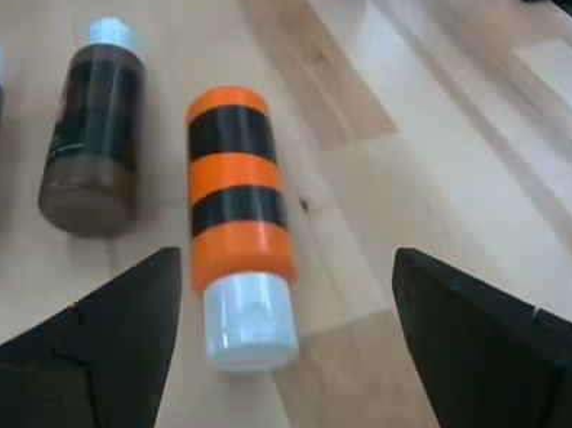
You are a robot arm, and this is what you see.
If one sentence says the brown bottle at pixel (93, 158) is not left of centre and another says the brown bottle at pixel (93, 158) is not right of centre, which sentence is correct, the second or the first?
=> the second
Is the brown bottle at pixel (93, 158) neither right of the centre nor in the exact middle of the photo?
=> yes
